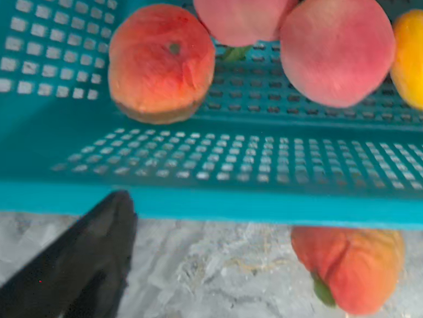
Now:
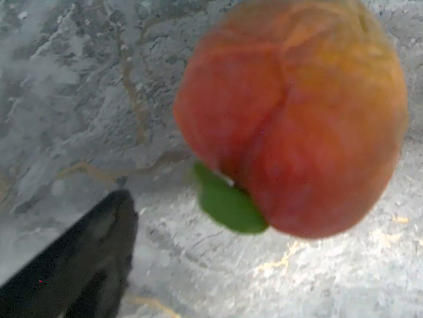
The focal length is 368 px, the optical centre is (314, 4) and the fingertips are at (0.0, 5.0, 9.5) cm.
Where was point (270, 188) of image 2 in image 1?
[338, 286]
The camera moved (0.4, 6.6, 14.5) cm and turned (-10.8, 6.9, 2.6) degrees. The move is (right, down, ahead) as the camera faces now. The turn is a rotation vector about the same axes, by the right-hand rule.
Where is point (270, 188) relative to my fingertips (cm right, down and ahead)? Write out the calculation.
Match in image 1: (338, 286)
Lens distortion: small
With the camera's turn undone = (338, 286) rotated by (10.8, -6.9, -2.6) degrees = (303, 188)
Disparity in x = 303 - 270 = 33 px
Pixels from centre = 303 - 314 = -11 px
Depth = (focal length * move right - pixels from centre * move ahead) / disparity = (368 * 0.4 - (-11) * 14.5) / 33 = (147.2 - (-159.5)) / 33 = 306.7 / 33 = 9.3 cm
Right of the camera ≈ -1.1 cm
Down from the camera ≈ 4.3 cm
From the fingertips = (right, down, depth) - fingertips = (-1.1, 4.3, 9.3) - (0.0, 5.0, 9.5) = (-1.1, -0.7, -0.2) cm
Between the fingers? yes
